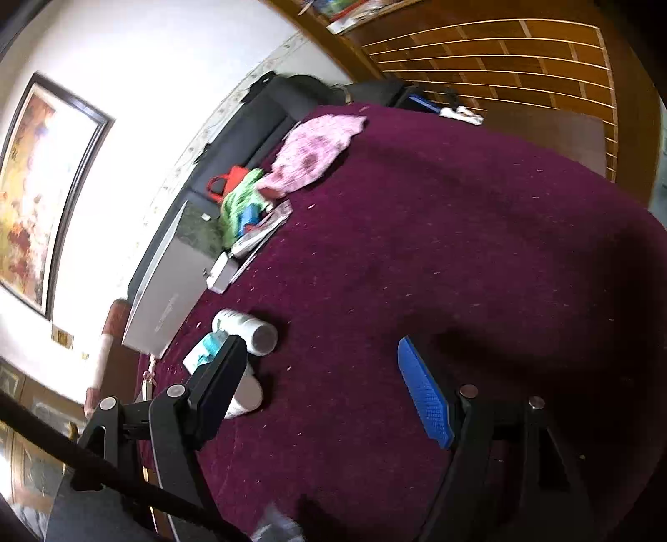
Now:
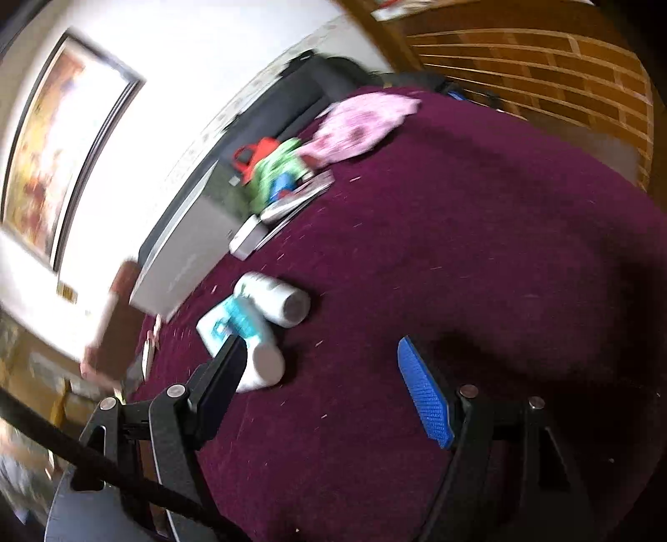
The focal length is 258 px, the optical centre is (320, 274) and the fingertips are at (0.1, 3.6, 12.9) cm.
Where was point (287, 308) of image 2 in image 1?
[257, 340]
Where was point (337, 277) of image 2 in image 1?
[296, 306]
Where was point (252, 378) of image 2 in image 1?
[235, 406]
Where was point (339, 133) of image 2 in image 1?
[293, 162]
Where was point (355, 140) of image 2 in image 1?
[308, 168]
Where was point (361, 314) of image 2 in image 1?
[321, 340]
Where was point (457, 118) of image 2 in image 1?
[401, 132]
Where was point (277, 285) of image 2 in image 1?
[247, 319]
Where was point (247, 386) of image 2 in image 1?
[232, 413]
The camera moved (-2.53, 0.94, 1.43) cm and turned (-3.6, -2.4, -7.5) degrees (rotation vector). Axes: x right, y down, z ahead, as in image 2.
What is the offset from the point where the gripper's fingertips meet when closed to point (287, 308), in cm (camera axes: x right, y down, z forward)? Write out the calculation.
Match in image 1: (257, 340)
Lens distortion: too large to triangulate
Depth by eye: about 20.1 cm
Right of the camera = (x - centre x) * depth / focal length = (287 - 320) * 20.1 / 258 = -2.6 cm
Down from the camera = (y - centre y) * depth / focal length = (308 - 274) * 20.1 / 258 = 2.6 cm
From the fingertips = (right, down, depth) - fingertips = (-2.6, 2.6, 20.1) - (0.1, 3.6, 12.9) = (-2.7, -1.0, 7.2) cm
Between the fingers? no
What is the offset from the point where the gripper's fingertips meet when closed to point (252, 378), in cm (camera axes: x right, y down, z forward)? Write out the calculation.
Match in image 1: (235, 406)
Lens distortion: too large to triangulate
Depth by eye: about 17.5 cm
Right of the camera: about -5.1 cm
Down from the camera: about 7.7 cm
From the fingertips = (right, down, depth) - fingertips = (-5.1, 7.7, 17.5) - (0.1, 3.6, 12.9) = (-5.2, 4.1, 4.6) cm
Between the fingers? no
